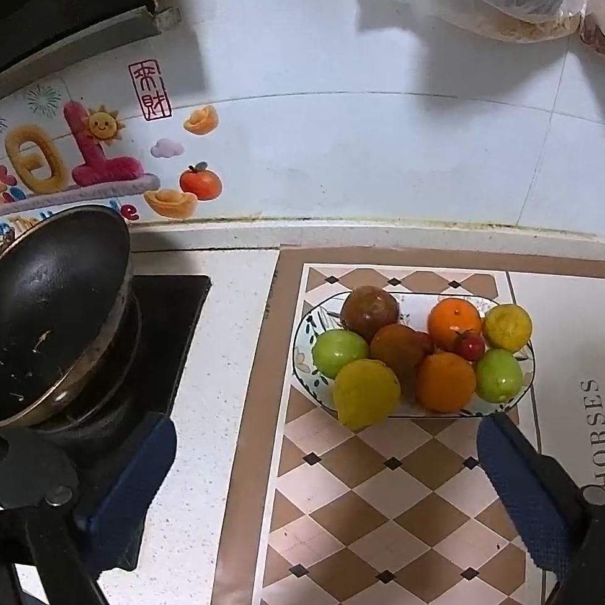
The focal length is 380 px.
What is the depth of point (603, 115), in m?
0.324
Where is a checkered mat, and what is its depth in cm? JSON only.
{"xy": [359, 504], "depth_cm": 33.8}
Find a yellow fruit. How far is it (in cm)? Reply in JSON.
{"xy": [366, 393], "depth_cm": 33.0}
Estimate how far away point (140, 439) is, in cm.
9.2
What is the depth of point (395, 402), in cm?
33.8
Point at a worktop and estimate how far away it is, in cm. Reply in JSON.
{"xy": [223, 380], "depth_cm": 43.4}
